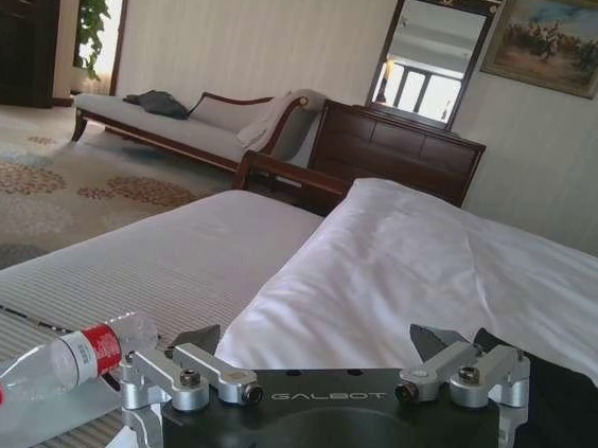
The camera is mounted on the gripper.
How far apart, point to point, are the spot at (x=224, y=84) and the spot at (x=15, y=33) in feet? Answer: 6.3 feet
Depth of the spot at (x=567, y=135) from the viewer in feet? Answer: 10.2 feet
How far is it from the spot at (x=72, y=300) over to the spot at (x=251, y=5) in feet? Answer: 11.1 feet
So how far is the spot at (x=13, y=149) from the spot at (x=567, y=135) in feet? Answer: 12.7 feet
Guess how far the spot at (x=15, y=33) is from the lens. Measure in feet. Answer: 12.1 feet
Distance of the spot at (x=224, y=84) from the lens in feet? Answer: 12.0 feet
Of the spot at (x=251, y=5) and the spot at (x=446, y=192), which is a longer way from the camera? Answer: the spot at (x=251, y=5)
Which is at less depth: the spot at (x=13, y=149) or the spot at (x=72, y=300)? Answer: the spot at (x=72, y=300)
